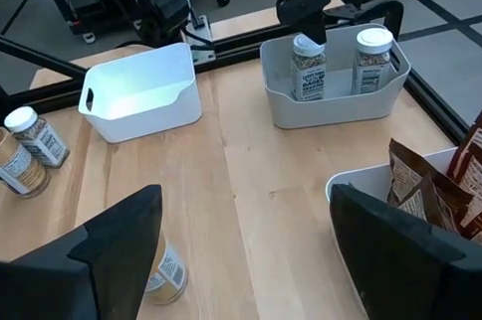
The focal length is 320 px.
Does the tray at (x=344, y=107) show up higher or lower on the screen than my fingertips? higher
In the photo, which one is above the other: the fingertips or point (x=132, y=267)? the fingertips
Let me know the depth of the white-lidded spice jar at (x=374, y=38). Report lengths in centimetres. 43.0 cm
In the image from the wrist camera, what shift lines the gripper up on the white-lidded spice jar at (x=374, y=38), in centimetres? 20.3 cm right / 3.7 cm up
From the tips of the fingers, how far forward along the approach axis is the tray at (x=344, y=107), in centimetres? 34.7 cm
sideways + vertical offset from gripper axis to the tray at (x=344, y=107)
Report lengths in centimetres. 17.1 cm right / 5.7 cm down
